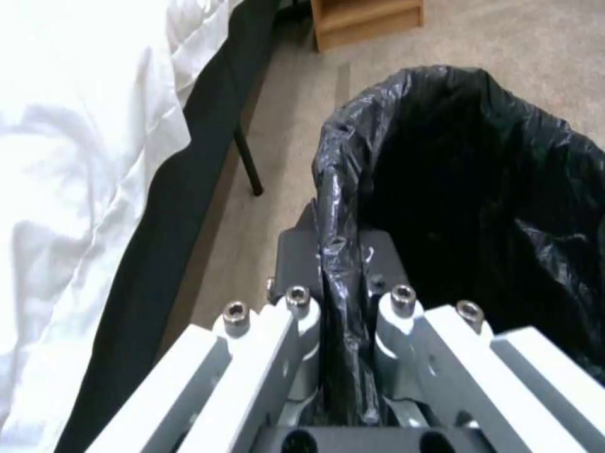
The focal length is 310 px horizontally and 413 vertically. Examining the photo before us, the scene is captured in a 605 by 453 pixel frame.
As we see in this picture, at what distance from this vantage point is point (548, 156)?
0.176 m

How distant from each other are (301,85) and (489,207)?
99.0 cm

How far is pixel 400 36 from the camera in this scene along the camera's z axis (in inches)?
44.15

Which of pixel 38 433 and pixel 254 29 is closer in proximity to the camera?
pixel 38 433

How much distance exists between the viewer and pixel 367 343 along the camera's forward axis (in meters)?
0.091

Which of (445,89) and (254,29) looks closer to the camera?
(445,89)

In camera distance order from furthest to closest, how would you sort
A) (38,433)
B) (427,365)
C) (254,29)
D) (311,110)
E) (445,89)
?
1. (311,110)
2. (254,29)
3. (38,433)
4. (445,89)
5. (427,365)

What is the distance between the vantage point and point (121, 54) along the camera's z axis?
26.9 cm

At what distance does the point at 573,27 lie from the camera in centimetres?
87.4

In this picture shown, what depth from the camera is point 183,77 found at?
1.385 ft

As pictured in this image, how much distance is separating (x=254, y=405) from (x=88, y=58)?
0.276 metres

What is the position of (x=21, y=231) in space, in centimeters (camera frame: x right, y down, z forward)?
(-18.4, 0.5, 19.9)

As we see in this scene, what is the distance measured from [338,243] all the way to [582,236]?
0.161 meters

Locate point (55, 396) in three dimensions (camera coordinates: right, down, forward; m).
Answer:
(-0.172, 0.091, 0.211)

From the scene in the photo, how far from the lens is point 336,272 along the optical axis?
3.83 inches

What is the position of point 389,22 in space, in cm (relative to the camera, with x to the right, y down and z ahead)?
(32.5, -56.0, 114.0)

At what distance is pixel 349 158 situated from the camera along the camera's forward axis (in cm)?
11.8

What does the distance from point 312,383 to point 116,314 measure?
0.298 metres

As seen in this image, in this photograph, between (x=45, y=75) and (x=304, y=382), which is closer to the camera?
(x=304, y=382)

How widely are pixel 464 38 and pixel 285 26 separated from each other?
0.820m

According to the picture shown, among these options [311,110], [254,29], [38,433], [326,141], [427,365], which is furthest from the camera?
[311,110]

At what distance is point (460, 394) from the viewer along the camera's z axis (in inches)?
2.59

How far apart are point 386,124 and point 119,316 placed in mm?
313
